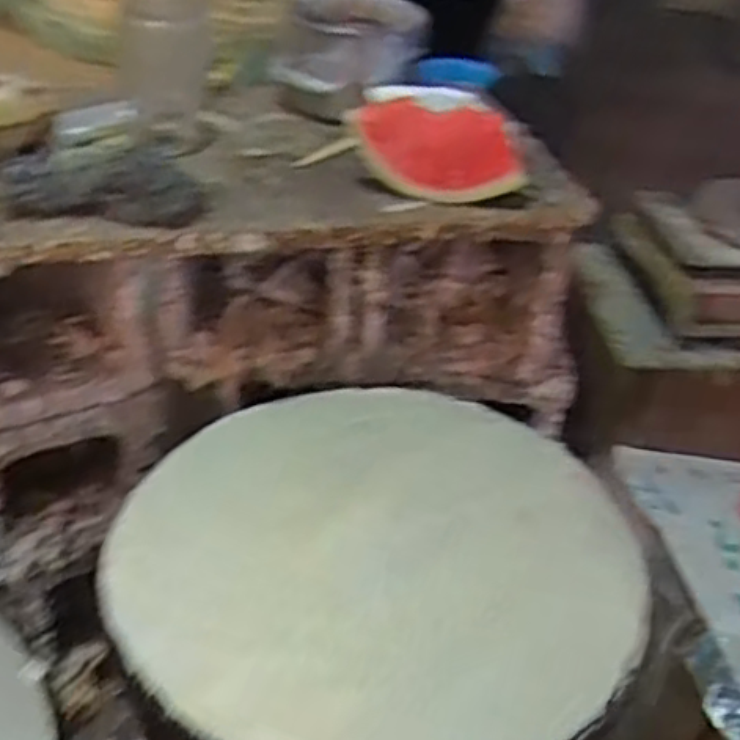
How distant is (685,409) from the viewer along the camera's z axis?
1405mm

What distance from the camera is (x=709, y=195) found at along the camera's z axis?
1.419 metres

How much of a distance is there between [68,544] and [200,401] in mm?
205

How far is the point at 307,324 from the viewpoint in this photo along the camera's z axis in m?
0.922

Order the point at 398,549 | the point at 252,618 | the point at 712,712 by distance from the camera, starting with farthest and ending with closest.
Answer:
the point at 712,712, the point at 398,549, the point at 252,618

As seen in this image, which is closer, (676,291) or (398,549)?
(398,549)

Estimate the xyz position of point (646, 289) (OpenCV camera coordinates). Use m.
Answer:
(0.411, -0.118, 1.393)

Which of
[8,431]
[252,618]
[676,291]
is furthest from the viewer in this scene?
[676,291]

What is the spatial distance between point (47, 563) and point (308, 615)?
1.437ft

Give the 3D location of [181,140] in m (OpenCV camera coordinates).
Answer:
(-0.170, -0.206, 0.825)

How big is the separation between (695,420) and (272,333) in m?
0.767

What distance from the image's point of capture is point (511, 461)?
2.456 ft

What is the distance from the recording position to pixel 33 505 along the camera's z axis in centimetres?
95.8

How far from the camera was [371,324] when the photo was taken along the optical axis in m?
0.917

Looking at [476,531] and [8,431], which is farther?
[8,431]

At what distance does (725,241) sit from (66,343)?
93.7cm

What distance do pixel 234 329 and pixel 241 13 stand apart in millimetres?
444

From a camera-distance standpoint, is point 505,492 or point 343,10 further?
point 343,10

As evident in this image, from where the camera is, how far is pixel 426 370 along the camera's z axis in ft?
3.145

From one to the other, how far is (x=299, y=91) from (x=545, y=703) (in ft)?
2.076

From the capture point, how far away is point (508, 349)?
0.950m

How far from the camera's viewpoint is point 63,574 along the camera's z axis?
0.949 m

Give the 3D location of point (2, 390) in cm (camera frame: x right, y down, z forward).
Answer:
(-34.3, 1.9, 83.1)
